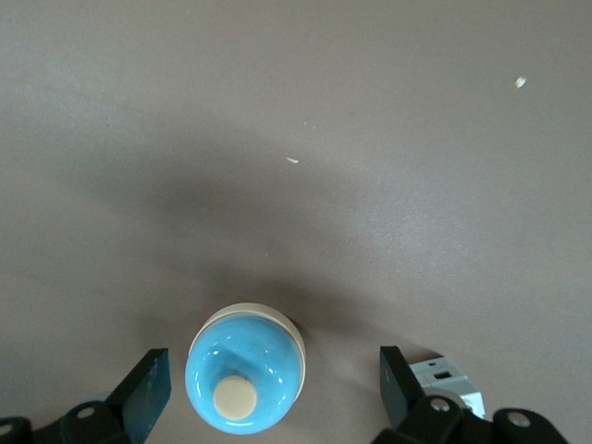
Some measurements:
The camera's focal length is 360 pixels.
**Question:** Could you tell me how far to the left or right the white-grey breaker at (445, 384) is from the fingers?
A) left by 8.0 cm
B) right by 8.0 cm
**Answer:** B)

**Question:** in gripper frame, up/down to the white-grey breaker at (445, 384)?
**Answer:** down by 1.6 cm

